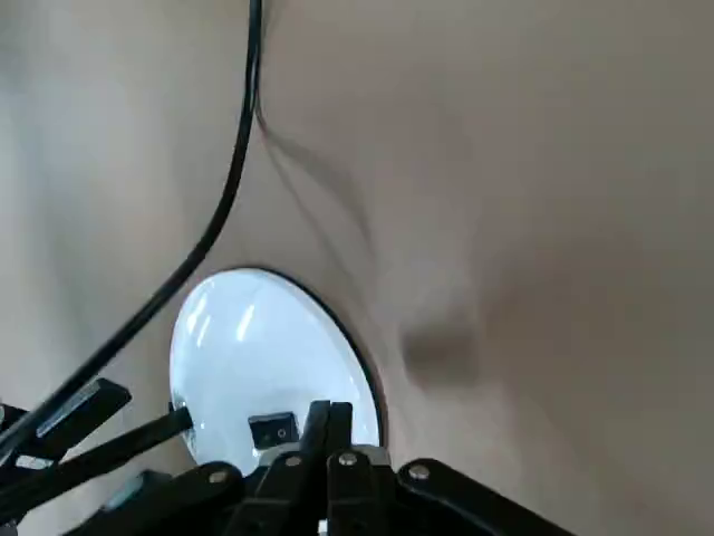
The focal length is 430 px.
distance from camera to the switch at pixel (x=275, y=428) (centimeters)?

About 18.6 cm

distance from camera to the spot at pixel (x=457, y=322) (centimeters)?

About 16.0 cm

distance from camera to the spot at pixel (x=28, y=430) (centimeters)?

About 18.6 cm

